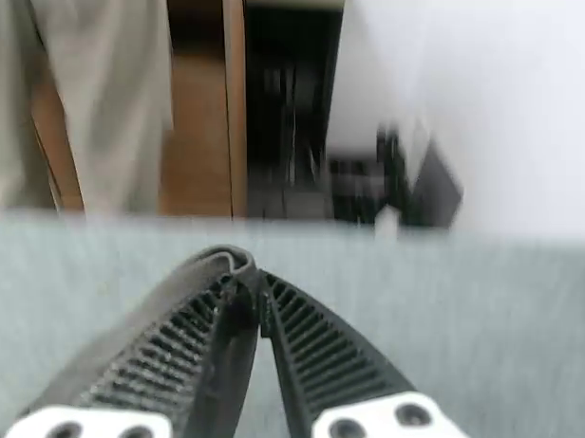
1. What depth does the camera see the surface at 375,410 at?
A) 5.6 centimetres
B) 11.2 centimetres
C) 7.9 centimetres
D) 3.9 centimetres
C)
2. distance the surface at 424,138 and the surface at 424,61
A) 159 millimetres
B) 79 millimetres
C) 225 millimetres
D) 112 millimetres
A)
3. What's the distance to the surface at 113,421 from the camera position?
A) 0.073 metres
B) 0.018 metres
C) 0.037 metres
A)
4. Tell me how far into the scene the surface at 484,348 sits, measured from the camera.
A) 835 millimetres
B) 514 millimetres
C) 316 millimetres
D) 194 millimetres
C)
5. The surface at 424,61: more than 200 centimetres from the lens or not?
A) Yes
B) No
B)
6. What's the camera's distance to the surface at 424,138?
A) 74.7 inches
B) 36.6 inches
B)
